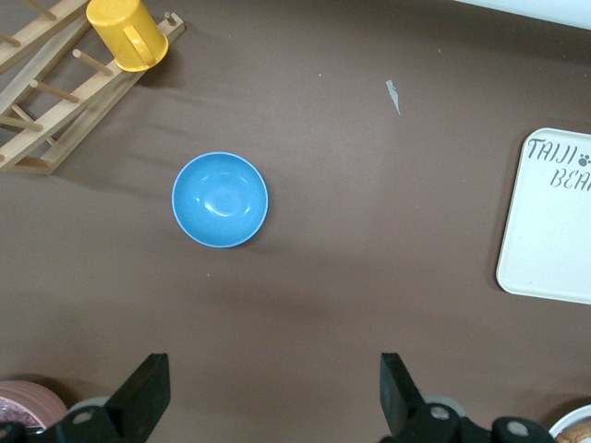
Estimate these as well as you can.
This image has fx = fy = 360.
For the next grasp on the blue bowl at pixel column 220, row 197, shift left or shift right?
Left.

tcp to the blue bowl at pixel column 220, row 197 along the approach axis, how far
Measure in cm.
38.3 centimetres.

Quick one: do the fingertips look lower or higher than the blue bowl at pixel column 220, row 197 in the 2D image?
Lower.

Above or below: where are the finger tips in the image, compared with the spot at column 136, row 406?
Above.

